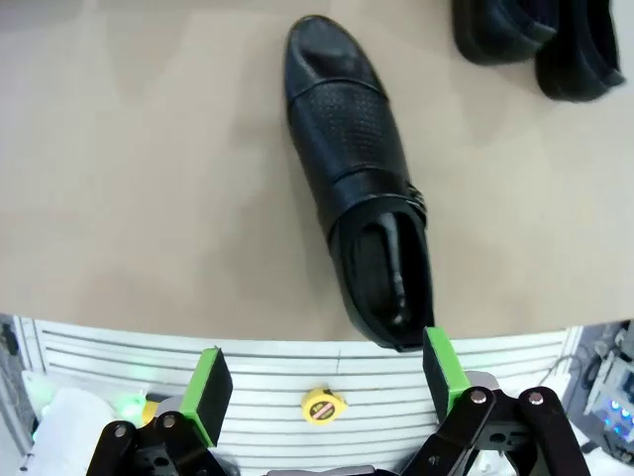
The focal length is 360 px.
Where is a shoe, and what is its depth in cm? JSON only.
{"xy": [344, 133], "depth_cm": 24.3}
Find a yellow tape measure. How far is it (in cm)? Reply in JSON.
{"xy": [322, 406], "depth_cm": 51.1}
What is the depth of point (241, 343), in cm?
48.6
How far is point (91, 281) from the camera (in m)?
0.295
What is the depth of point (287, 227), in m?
0.315
